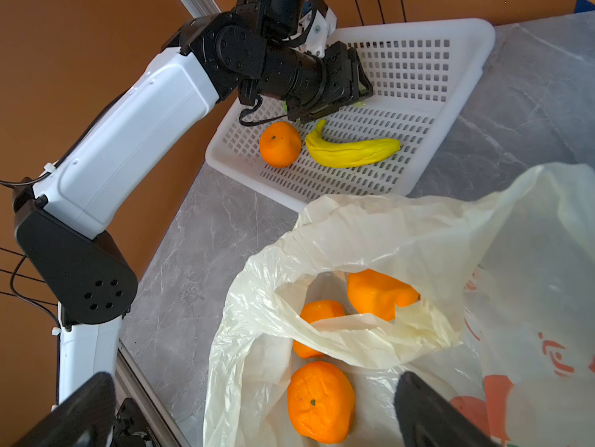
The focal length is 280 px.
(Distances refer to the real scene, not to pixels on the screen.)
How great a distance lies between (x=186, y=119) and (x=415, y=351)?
0.869 ft

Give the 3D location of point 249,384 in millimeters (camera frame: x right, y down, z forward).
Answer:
(-53, 159, 298)

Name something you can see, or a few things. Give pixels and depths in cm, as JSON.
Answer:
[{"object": "white basket", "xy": [472, 56], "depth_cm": 33.8}]

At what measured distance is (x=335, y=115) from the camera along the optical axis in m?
0.530

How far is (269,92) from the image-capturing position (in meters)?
0.342

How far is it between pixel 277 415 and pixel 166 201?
20.57 inches

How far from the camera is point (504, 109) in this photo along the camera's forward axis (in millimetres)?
407

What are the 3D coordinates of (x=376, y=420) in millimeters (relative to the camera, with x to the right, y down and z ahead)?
(82, 199, 324)

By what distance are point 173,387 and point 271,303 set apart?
355 mm

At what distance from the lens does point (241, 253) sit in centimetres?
50.7

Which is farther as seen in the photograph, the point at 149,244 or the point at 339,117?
the point at 149,244

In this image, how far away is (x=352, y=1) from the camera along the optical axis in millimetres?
533

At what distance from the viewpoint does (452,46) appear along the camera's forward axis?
373 millimetres

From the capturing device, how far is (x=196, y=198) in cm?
64.0

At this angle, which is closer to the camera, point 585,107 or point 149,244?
point 585,107

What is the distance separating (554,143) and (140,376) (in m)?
0.693

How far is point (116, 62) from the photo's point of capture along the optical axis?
1.729 ft

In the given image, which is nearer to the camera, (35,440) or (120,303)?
(35,440)
